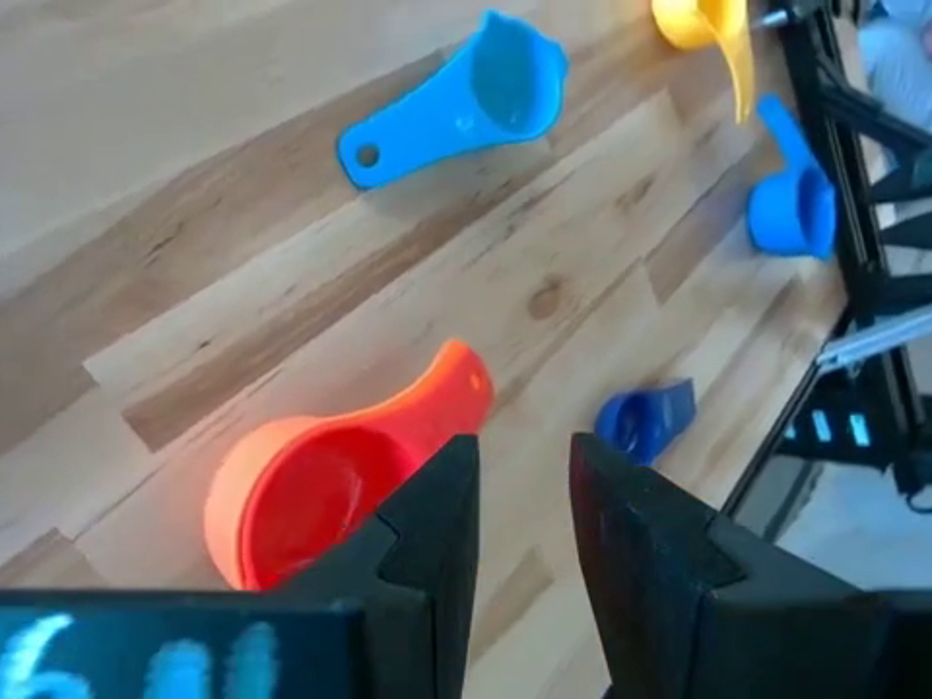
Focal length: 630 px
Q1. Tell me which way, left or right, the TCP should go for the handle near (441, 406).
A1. left

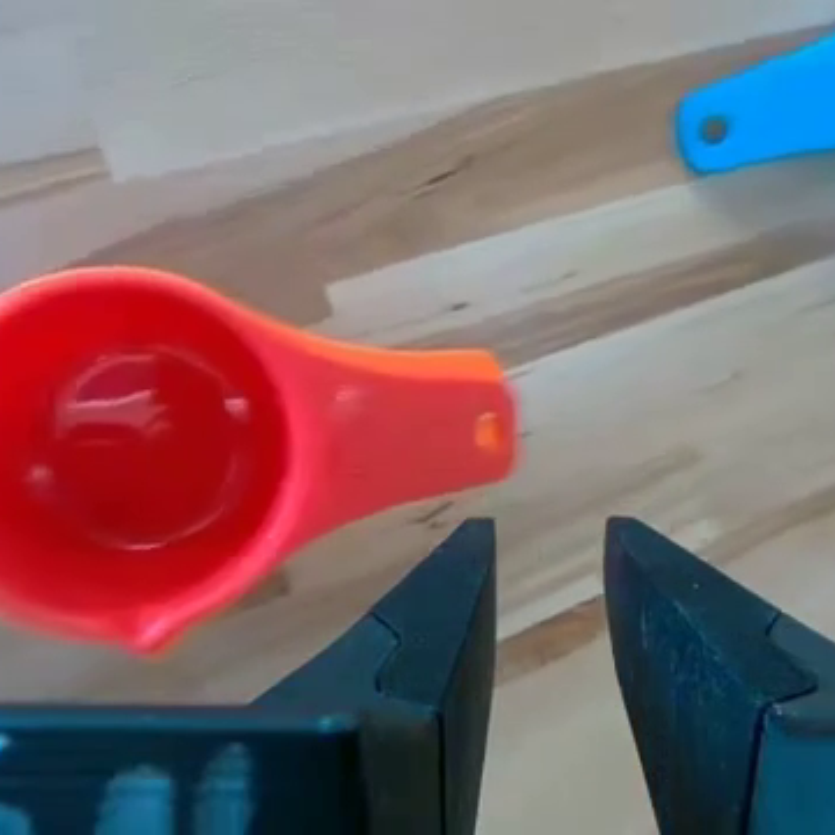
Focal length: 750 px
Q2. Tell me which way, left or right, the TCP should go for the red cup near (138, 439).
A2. left

